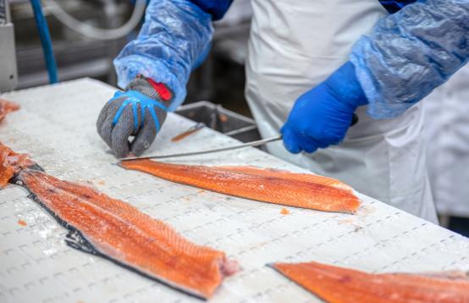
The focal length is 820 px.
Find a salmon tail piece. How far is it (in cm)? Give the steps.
Location: (258, 184)
Edges: (119, 164), (358, 200)
Apparent size = sqrt((358 - 119)**2 + (200 - 164)**2) = 242 px
True size ~ 30.7 cm
Depth = focal length * true size / apparent size = 820 * 30.7 / 242 = 104.0 cm
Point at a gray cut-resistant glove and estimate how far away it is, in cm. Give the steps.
Location: (134, 116)
Edges: (110, 146), (160, 83)
Apparent size = sqrt((160 - 110)**2 + (146 - 83)**2) = 80 px
True size ~ 11.1 cm
Depth = focal length * true size / apparent size = 820 * 11.1 / 80 = 113.8 cm
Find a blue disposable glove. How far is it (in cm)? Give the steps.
Location: (323, 112)
Edges: (289, 151), (355, 76)
Apparent size = sqrt((355 - 289)**2 + (151 - 76)**2) = 100 px
True size ~ 13.5 cm
Depth = focal length * true size / apparent size = 820 * 13.5 / 100 = 110.7 cm
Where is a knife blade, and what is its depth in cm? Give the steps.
Location: (208, 151)
Edges: (118, 159), (281, 139)
Apparent size = sqrt((281 - 118)**2 + (159 - 139)**2) = 164 px
True size ~ 22.8 cm
Depth = focal length * true size / apparent size = 820 * 22.8 / 164 = 114.0 cm
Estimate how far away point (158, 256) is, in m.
0.900
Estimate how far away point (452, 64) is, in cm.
103.9
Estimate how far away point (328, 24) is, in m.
1.142
